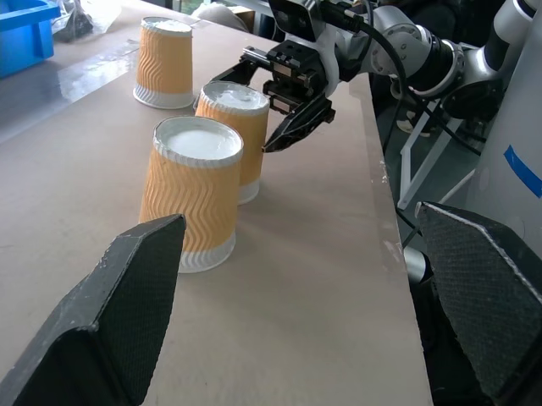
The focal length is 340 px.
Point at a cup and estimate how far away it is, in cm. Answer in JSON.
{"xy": [195, 165], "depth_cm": 19.2}
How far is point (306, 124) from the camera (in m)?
0.30
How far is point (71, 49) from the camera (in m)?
0.46
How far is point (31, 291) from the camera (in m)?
0.18
